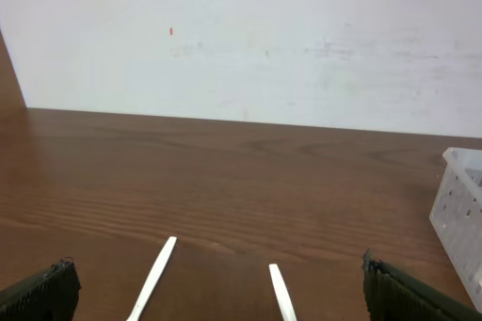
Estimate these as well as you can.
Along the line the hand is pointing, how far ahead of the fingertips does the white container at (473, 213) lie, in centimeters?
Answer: 16 centimeters.
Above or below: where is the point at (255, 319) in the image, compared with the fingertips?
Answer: Below.
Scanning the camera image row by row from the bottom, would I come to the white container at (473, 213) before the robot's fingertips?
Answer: No.
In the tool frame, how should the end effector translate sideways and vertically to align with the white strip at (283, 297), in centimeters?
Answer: 6 centimeters right, 15 centimeters down.
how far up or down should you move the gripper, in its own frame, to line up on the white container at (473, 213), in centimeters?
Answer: 8 centimeters down.
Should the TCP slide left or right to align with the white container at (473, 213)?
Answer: Right.
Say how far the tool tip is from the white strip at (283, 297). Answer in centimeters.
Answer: 21 centimeters.
